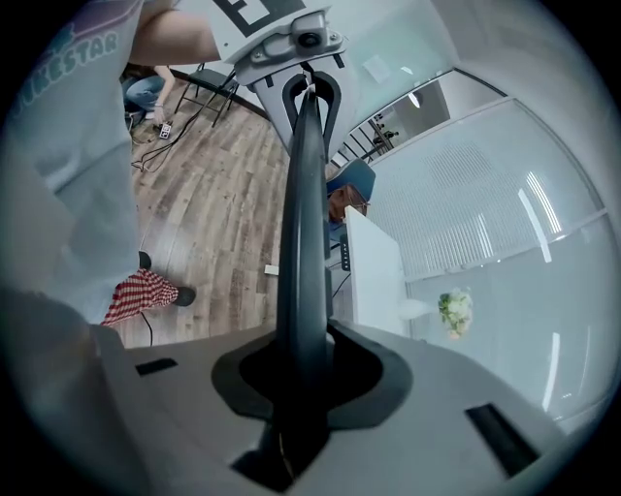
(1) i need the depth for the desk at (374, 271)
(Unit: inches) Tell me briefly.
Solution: Maybe 22.1in.
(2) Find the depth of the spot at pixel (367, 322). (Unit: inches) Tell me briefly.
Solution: Roughly 17.4in.
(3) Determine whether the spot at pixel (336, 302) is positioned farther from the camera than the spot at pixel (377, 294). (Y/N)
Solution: Y
